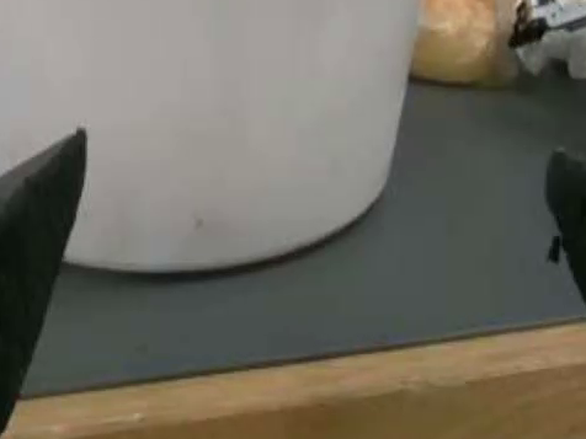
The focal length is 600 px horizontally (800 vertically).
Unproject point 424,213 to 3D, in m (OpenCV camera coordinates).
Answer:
(0.060, -0.003, 0.279)

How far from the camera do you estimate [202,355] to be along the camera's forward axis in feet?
0.66

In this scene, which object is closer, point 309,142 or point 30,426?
point 30,426

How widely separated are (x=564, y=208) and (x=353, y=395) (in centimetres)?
9.5

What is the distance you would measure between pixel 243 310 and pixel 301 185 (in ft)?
0.15

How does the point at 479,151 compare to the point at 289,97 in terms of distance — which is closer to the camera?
the point at 289,97

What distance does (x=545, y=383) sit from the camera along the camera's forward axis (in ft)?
0.71

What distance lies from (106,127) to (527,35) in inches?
13.28

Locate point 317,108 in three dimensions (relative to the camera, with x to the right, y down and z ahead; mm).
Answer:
(9, -31, 224)

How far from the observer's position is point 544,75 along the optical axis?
0.46 m

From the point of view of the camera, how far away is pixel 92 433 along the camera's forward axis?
185 millimetres

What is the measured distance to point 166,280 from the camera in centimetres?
22.7

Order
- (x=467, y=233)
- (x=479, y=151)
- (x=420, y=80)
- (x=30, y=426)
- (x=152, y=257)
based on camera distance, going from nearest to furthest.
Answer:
(x=30, y=426) < (x=152, y=257) < (x=467, y=233) < (x=479, y=151) < (x=420, y=80)

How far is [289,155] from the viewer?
0.23 meters

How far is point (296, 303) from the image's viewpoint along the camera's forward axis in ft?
0.73

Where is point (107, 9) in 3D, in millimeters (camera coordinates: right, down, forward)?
(-56, -48, 177)

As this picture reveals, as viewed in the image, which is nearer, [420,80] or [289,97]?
[289,97]

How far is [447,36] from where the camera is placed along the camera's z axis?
15.75 inches

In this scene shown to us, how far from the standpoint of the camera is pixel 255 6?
0.19m

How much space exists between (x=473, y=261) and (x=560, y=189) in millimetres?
125

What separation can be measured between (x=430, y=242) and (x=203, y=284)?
0.10 metres

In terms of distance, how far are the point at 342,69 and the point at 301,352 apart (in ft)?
0.26

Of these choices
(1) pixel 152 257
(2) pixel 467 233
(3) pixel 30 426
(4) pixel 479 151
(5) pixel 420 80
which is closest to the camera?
(3) pixel 30 426
